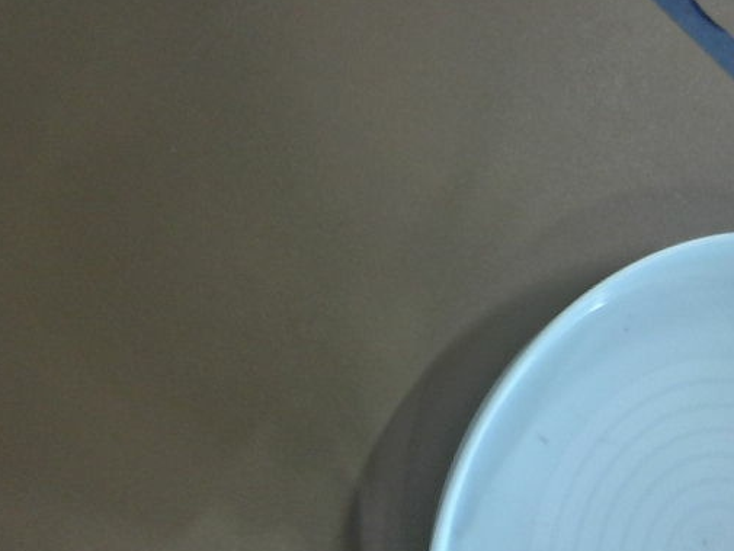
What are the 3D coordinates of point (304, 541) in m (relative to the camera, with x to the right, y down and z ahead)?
(-0.015, 0.064, 0.165)

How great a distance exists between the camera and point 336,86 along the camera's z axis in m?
0.164

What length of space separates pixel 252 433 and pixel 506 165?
9.3 centimetres

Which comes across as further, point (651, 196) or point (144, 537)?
point (651, 196)

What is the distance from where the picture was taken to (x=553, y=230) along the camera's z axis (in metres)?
0.179

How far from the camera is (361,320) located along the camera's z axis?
0.548ft

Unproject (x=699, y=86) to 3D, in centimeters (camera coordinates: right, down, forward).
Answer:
(9.5, -5.4, 18.9)

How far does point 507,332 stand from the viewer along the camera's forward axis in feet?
0.579

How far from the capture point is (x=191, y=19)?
0.507 ft

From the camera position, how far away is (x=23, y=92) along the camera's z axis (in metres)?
0.147

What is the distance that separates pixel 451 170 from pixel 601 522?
0.335 feet

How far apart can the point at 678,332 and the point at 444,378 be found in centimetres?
6.8

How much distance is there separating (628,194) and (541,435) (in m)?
0.070

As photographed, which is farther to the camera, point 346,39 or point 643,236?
point 643,236

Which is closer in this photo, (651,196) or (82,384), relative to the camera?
(82,384)

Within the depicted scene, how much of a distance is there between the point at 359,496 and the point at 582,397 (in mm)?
63

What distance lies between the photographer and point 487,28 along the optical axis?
17.3 centimetres

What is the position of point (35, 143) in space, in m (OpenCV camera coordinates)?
(-0.072, -0.029, 0.148)

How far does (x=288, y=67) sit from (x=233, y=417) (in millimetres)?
84

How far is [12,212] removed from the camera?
0.484 ft

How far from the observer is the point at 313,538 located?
0.166 meters
